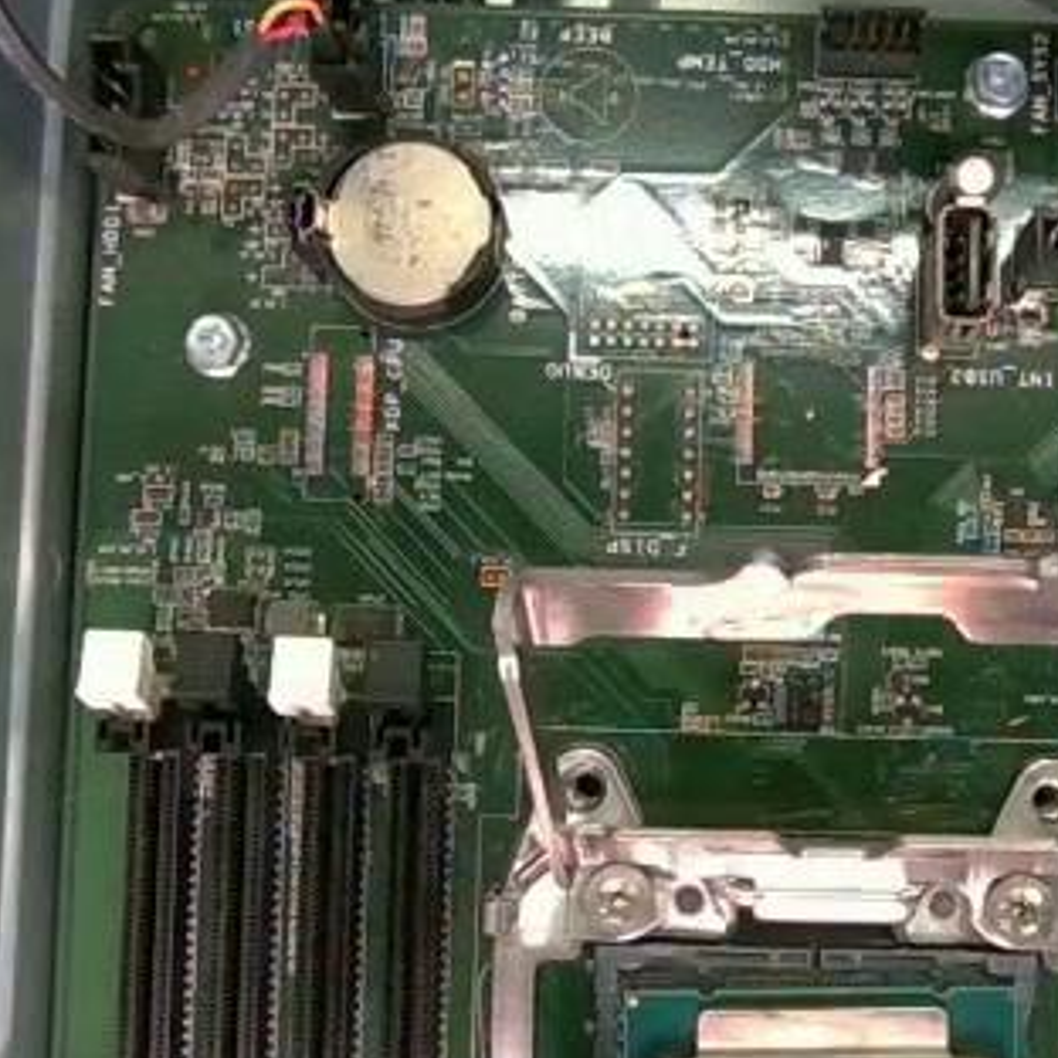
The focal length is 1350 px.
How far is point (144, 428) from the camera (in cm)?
16.2
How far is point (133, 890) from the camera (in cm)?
15.7
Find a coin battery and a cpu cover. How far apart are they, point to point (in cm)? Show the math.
Coin battery: pixel (398, 239), depth: about 15.8 cm
Cpu cover: pixel (893, 608), depth: about 16.2 cm
Gap across the image: about 7.3 cm
Depth gap = 16.2 - 15.8 = 0.4 cm
Straight-line distance = sqrt(gap across the image^2 + depth gap^2) = sqrt(7.3^2 + 0.4^2) = 7.3 cm
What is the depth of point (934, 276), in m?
0.152
